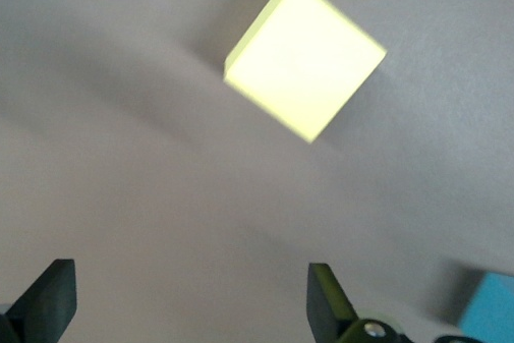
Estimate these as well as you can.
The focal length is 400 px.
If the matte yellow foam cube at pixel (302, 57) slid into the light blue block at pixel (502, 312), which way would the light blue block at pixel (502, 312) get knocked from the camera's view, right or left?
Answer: right
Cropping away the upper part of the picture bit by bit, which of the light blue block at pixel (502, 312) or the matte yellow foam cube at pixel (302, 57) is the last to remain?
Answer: the light blue block
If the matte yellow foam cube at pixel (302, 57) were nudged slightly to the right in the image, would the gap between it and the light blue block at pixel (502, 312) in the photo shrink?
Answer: yes
